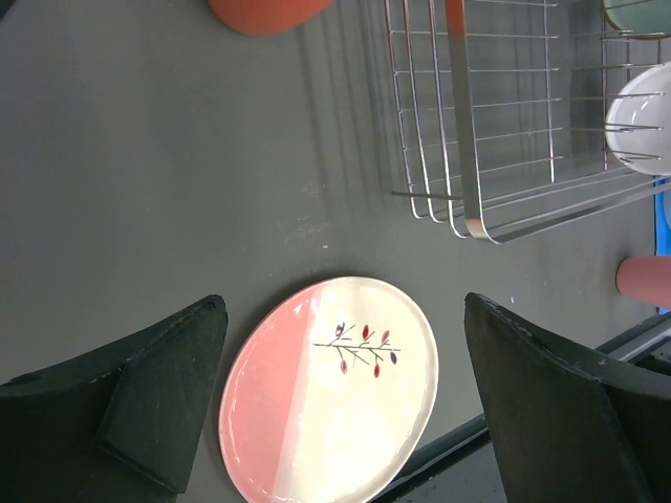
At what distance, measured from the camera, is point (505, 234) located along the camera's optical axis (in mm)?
412

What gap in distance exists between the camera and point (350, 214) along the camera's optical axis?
0.343 meters

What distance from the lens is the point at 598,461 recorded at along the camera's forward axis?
0.069 m

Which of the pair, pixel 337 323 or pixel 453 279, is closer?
pixel 337 323

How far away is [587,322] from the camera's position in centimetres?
54.9

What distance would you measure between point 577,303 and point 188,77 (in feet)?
1.705

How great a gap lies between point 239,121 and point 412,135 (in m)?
0.158

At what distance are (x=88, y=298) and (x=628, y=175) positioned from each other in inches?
25.64

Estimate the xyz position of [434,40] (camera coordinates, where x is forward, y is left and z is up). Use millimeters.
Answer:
(354, -82, 185)

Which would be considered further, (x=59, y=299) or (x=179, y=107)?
(x=179, y=107)

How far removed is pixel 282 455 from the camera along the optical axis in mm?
327

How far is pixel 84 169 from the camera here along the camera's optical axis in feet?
0.803

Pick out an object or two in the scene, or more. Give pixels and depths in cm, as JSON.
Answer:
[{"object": "pink-and-cream plate", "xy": [325, 399], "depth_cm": 34.2}]

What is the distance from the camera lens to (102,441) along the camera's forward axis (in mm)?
75

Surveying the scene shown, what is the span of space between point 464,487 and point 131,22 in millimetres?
525

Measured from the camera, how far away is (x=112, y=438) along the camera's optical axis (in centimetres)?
7.9

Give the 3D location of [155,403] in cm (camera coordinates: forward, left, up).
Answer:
(9.6, 4.4, -3.6)

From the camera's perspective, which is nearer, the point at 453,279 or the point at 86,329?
the point at 86,329
